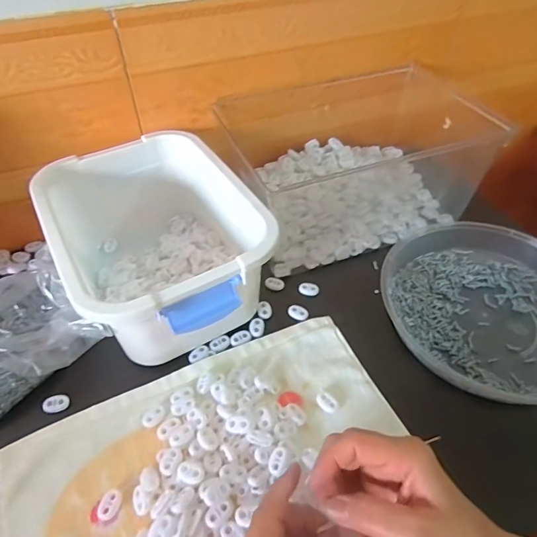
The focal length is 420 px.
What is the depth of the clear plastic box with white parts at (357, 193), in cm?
55.0
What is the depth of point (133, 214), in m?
0.39
